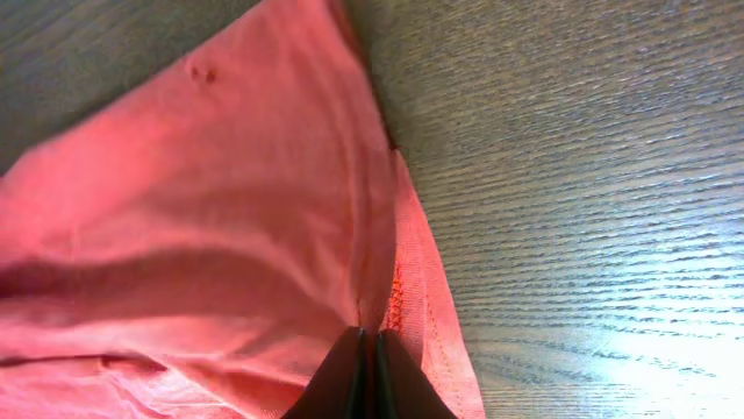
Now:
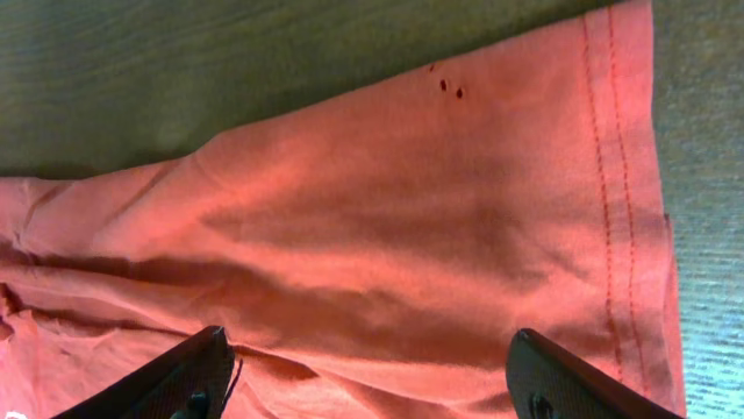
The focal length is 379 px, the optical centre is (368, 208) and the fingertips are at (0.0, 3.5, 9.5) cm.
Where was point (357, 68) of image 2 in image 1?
[137, 66]
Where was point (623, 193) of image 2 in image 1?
[357, 140]
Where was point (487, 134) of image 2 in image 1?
[245, 110]
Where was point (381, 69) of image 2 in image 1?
[156, 64]
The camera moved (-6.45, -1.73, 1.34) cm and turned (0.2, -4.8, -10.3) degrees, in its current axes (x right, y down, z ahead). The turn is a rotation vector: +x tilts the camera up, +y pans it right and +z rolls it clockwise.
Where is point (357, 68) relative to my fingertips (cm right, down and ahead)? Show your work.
In image 1: (137, 66)
Lens distortion: small
Corrected for the turn = (137, 66) rotated by (-0.2, 4.8, 10.3) degrees = (206, 39)
Shift in x = 206 - 357 = -151 px
Pixels from centre = 206 - 368 = -162 px
Depth = (focal length * move right - pixels from centre * move ahead) / shift = (379 * (-6.45) - (-162) * 1.34) / (-151) = (-2444.55 - (-217.08)) / (-151) = -2227.47 / (-151) = 14.8 cm
Right of the camera = (x - centre x) * depth / focal length = (357 - 368) * 14.8 / 379 = -0.4 cm
Down from the camera = (y - centre y) * depth / focal length = (68 - 208) * 14.8 / 379 = -5.5 cm
Offset = (right, down, depth) - fingertips = (-0.4, -5.5, 14.8) - (0.0, 3.5, 9.5) = (-0.4, -9.0, 5.3) cm
Between the fingers? no
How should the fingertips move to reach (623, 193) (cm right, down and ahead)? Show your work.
In image 1: (357, 140)
Lens distortion: small
Corrected for the turn = (357, 140) rotated by (-0.2, 4.8, 10.3) degrees = (401, 143)
Shift in x = 401 - 623 = -222 px
Pixels from centre = 401 - 368 = 33 px
Depth = (focal length * move right - pixels from centre * move ahead) / shift = (379 * (-6.45) - 33 * 1.34) / (-222) = (-2444.55 - 44.22) / (-222) = -2488.77 / (-222) = 11.2 cm
Right of the camera = (x - centre x) * depth / focal length = (623 - 368) * 11.2 / 379 = 7.5 cm
Down from the camera = (y - centre y) * depth / focal length = (193 - 208) * 11.2 / 379 = -0.4 cm
Offset = (right, down, depth) - fingertips = (7.5, -0.4, 11.2) - (0.0, 3.5, 9.5) = (7.5, -3.9, 1.7) cm
Between the fingers? no
